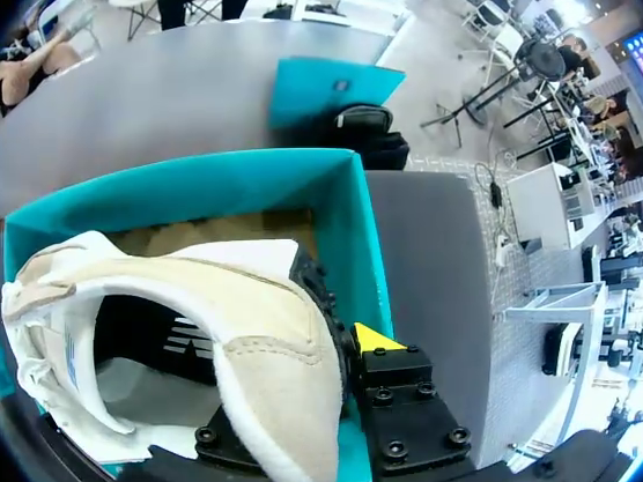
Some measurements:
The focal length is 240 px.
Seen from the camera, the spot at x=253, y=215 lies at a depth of 276 mm.
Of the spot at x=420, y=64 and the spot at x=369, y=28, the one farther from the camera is the spot at x=420, y=64.
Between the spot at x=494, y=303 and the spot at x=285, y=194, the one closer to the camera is the spot at x=285, y=194.
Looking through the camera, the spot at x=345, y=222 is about 202 mm away.
